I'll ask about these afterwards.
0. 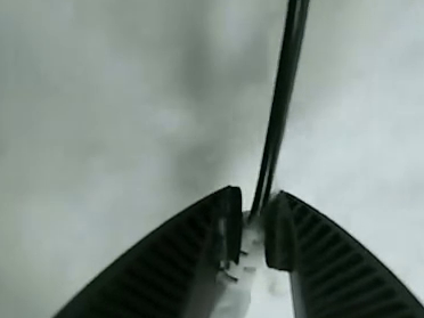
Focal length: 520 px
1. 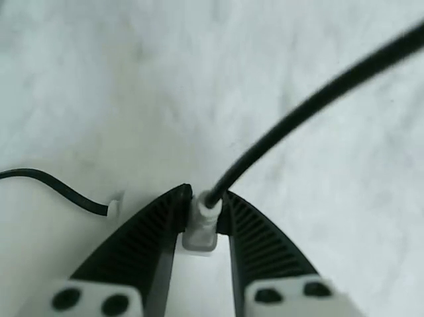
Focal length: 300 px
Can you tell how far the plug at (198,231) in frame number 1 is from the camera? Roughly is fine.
5 inches

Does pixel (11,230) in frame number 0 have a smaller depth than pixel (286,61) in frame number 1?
no

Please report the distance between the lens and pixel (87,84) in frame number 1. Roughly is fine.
6 inches

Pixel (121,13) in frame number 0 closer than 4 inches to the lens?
no

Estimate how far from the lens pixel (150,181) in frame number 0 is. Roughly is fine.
7 inches

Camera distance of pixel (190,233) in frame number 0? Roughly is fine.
5 inches

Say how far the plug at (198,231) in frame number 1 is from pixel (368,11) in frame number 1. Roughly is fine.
5 inches

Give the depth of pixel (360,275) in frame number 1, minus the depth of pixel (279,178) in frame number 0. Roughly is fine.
-1 inch

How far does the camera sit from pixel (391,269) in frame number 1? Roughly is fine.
5 inches

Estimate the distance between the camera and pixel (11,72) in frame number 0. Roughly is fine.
6 inches

